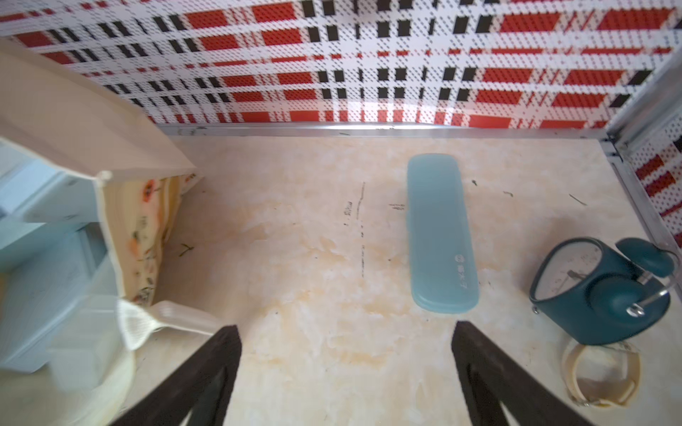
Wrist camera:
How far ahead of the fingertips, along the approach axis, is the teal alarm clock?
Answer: About 86 mm along the axis.
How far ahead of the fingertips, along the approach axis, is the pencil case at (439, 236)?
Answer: About 200 mm along the axis.
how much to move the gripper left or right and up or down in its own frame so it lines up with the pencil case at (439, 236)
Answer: Go 121 mm right and 79 mm down.
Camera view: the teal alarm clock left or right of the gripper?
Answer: Right!
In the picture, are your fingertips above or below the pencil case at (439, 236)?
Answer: In the picture, the fingertips are below the pencil case at (439, 236).
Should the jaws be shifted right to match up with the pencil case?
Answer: yes
